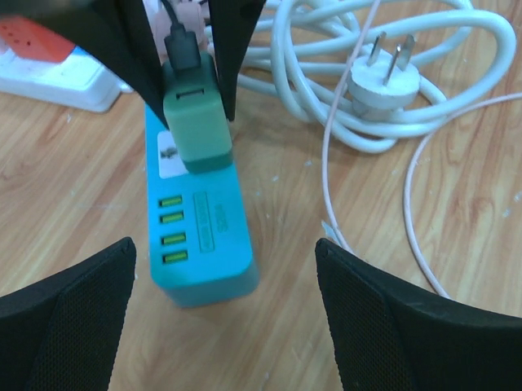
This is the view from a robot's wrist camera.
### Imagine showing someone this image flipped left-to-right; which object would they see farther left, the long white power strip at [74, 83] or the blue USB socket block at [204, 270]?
The blue USB socket block

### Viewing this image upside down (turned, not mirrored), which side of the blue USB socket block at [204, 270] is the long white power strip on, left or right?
Right

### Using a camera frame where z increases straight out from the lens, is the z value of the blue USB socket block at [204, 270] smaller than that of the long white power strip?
Yes

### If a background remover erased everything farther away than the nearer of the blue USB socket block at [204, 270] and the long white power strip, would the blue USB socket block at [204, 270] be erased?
No

